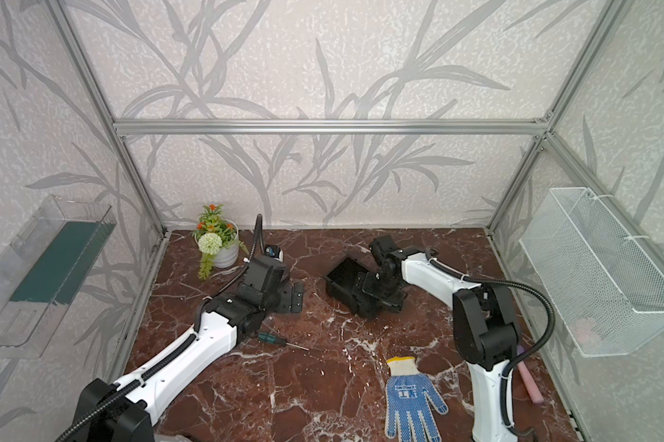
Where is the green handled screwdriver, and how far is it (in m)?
(268, 337), 0.943 m
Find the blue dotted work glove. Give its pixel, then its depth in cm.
(410, 394), 86.3 cm
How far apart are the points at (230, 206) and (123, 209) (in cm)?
32.7
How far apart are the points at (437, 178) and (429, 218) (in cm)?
17.8
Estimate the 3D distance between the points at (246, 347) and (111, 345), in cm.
39.1
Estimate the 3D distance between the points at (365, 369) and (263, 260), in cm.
45.8
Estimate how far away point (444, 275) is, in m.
0.657
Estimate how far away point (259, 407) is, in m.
0.850
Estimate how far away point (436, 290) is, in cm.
66.9
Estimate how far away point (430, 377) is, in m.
0.899
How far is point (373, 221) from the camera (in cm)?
126.9
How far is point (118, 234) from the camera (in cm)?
103.0
